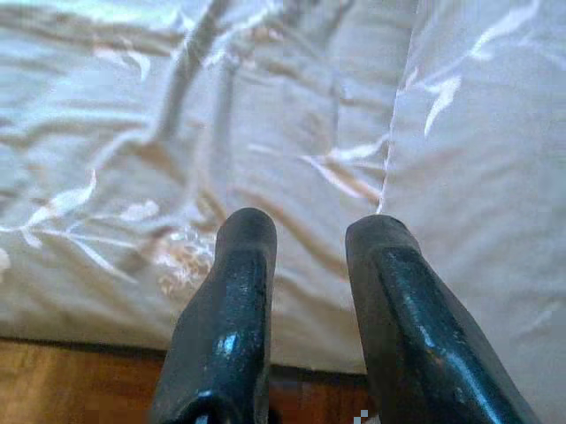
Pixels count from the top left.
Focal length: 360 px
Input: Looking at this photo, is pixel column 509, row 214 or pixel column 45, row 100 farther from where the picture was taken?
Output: Pixel column 45, row 100.
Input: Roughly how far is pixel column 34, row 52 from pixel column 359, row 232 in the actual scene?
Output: 0.407 m.
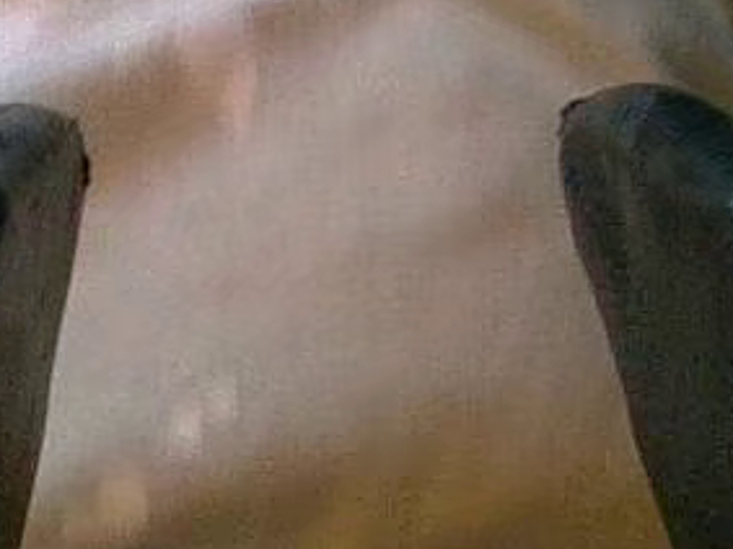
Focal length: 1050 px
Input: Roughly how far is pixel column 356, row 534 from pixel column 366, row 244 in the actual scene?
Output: 0.054 m.
